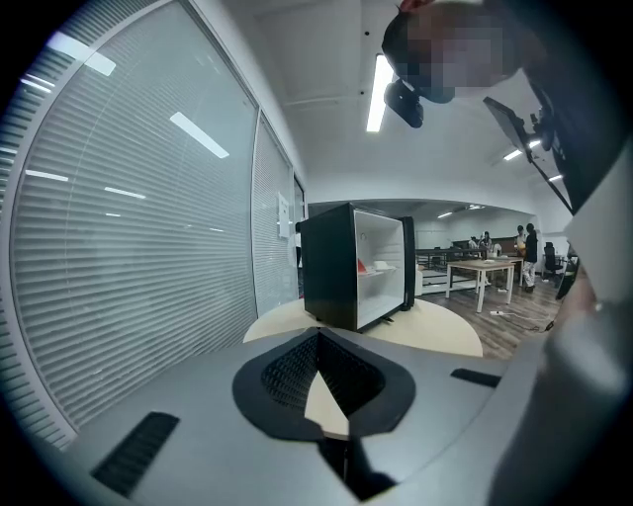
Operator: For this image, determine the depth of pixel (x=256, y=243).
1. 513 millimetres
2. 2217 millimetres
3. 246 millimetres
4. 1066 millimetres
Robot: 4. 1066 millimetres
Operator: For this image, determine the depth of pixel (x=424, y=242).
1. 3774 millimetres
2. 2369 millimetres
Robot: 1. 3774 millimetres
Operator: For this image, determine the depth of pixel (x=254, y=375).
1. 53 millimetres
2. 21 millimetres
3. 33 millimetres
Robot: 1. 53 millimetres
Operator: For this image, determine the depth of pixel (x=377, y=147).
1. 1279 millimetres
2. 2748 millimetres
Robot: 2. 2748 millimetres
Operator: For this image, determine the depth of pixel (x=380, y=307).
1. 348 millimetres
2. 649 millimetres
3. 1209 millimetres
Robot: 2. 649 millimetres
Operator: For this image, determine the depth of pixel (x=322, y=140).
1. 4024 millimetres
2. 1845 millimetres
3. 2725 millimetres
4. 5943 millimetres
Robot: 3. 2725 millimetres
